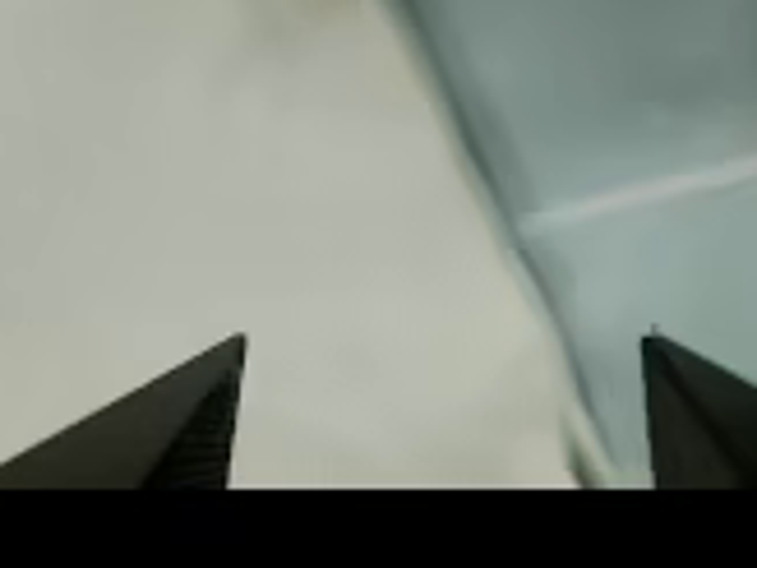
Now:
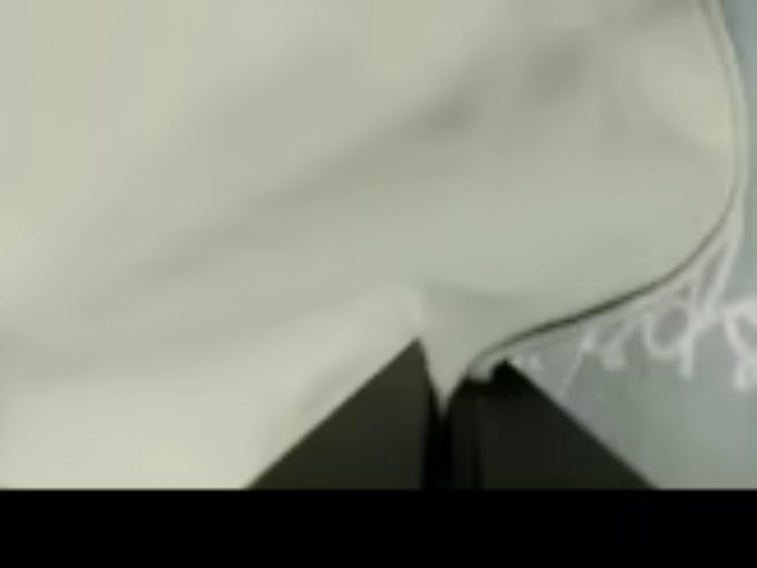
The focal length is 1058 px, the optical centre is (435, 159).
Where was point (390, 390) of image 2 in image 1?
on the gripper
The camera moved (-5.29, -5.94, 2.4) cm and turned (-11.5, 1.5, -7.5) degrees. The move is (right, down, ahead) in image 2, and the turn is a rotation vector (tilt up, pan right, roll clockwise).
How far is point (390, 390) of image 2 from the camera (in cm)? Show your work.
Match in image 1: it moves with the camera, so can't triangulate
Depth by eye ~ 16.6 cm
